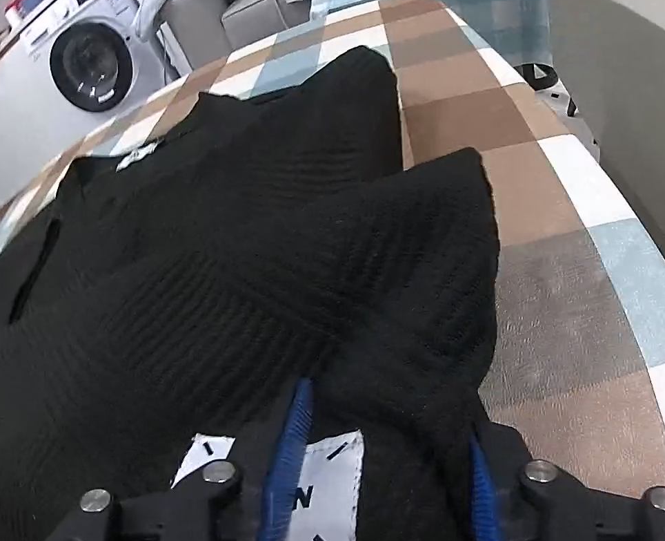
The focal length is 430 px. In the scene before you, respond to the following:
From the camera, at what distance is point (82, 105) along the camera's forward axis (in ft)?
6.17

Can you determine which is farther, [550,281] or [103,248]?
[103,248]

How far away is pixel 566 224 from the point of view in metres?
0.17

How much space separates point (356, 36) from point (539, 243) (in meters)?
0.33

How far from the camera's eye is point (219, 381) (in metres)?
0.14

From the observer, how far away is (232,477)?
75mm

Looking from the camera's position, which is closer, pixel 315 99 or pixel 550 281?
pixel 550 281

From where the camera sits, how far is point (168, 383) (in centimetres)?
14.7

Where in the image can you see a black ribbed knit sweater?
(220, 241)

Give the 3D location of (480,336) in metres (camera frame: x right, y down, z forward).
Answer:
(0.046, 0.020, 0.124)

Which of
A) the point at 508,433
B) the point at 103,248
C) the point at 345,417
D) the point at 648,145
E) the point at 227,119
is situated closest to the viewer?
the point at 508,433

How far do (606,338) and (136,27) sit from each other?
209.6cm

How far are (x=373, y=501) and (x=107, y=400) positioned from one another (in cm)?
11.8

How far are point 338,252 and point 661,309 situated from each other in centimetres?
12.7

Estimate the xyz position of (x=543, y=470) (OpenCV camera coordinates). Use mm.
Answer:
(42, 40, 70)

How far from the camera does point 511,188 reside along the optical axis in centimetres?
19.0

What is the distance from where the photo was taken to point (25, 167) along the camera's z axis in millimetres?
2294

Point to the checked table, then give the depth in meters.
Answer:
(599, 262), 0.148 meters

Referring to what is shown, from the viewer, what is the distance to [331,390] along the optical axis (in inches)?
4.99
